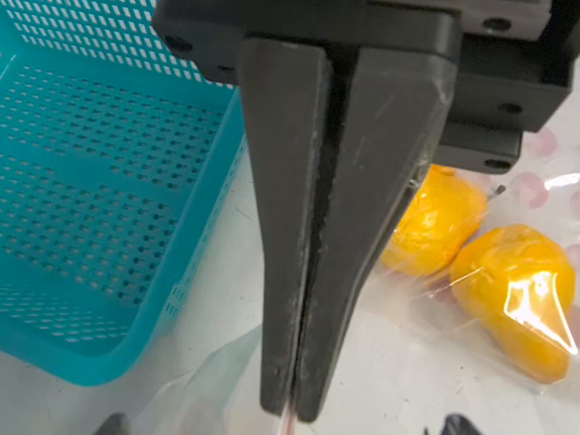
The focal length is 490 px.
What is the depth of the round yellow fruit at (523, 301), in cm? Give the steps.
Physical size ≈ 6.0 cm
Endpoints: (491, 333), (569, 259)
Apparent size = √((569 - 491)² + (333 - 259)²) = 108 px
Depth = focal length × physical size / apparent size = 490 × 6.0 / 108 = 27.2 cm
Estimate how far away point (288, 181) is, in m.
0.107
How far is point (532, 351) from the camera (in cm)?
27.9
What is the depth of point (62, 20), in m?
0.449
